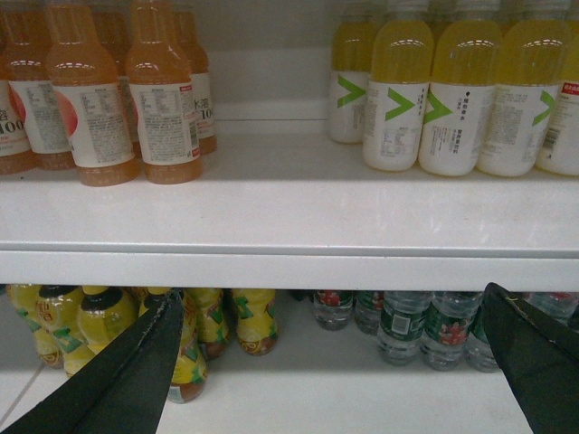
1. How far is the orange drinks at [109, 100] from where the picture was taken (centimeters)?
37.0 centimeters
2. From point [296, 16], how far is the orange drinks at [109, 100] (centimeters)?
28.2 centimeters
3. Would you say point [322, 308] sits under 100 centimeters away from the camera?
Yes
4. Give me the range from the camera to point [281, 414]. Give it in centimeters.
49.1 centimeters
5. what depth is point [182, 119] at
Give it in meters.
0.381 meters
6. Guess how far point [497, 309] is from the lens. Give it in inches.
3.7 inches
